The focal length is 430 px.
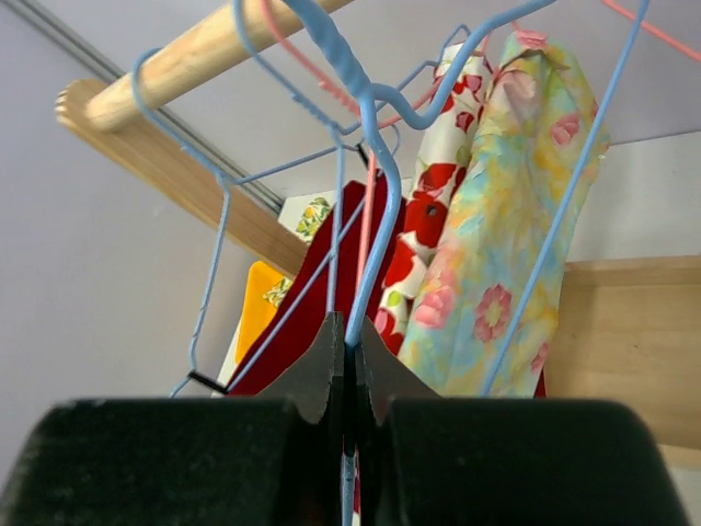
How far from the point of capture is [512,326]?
13.82 inches

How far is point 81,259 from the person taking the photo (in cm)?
80.4

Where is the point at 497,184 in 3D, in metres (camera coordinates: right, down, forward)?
(0.114, -0.066, 0.342)

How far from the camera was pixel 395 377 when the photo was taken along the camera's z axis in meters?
0.089

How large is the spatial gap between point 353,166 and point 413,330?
0.670 meters

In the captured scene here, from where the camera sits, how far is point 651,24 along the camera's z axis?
0.498m

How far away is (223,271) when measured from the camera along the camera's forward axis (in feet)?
3.466

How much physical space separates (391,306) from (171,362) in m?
0.764

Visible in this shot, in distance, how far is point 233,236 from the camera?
43.9 centimetres

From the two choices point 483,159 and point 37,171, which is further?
point 37,171

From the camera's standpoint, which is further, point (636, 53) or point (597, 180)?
point (597, 180)

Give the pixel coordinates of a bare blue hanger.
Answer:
(386,221)

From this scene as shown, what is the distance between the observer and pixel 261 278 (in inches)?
39.26

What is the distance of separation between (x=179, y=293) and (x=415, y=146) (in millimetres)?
605

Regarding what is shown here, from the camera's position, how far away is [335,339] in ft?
0.378

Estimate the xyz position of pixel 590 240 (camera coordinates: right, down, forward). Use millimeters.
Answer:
(357, -41, 645)

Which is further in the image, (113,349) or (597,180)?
(113,349)

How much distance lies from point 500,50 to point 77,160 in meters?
0.757
